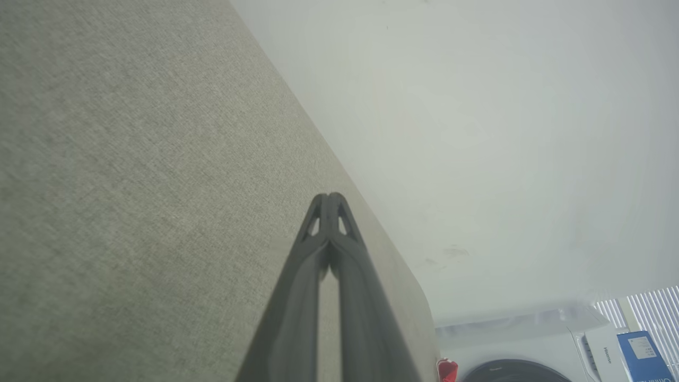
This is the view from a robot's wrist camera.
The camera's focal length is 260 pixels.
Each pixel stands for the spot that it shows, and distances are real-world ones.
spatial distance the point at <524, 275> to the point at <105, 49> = 117 cm
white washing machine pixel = <508, 348>
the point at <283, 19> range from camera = 50 cm
